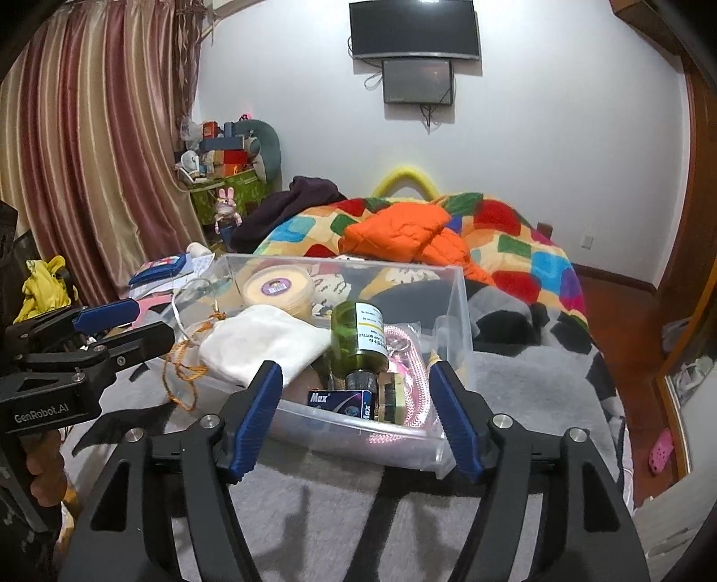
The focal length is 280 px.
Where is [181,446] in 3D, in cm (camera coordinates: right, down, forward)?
(-4.9, 4.2, 5.9)

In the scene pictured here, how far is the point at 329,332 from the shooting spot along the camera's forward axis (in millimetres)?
218

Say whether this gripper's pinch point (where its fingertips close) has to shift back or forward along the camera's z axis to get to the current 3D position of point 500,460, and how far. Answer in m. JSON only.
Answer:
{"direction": "back", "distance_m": 0.075}

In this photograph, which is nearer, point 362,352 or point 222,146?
point 362,352

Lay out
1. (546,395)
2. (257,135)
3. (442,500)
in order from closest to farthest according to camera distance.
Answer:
(442,500) → (546,395) → (257,135)

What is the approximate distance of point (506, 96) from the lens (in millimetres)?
1082

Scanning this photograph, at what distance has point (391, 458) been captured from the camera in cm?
16.0

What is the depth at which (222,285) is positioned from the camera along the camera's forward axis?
290 mm

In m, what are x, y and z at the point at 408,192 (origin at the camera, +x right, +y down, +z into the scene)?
(0.348, -0.663, 1.644)

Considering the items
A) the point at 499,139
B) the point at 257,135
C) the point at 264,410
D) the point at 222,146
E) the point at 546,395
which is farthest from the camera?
the point at 257,135

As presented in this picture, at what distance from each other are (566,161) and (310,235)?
159.7 centimetres

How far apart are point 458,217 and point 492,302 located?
1.595ft

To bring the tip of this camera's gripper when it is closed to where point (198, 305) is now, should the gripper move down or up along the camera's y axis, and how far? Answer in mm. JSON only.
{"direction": "up", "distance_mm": 27}

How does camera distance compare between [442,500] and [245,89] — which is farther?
[245,89]

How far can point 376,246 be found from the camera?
45.0cm

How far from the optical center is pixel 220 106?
1579 mm

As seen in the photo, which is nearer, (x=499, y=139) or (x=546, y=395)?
(x=546, y=395)

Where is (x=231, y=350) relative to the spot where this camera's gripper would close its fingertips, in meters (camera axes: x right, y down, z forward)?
(-0.076, -0.004, 0.026)

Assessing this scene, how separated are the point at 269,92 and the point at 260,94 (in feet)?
0.258

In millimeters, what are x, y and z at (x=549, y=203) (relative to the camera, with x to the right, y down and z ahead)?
(1242, -590, 1358)

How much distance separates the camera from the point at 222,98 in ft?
5.043

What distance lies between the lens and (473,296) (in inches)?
15.37

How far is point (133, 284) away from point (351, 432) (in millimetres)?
910

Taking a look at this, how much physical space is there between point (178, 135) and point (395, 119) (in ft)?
5.117

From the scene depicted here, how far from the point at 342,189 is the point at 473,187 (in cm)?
86.2

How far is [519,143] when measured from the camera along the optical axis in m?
1.222

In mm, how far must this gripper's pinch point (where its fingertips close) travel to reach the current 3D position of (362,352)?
50
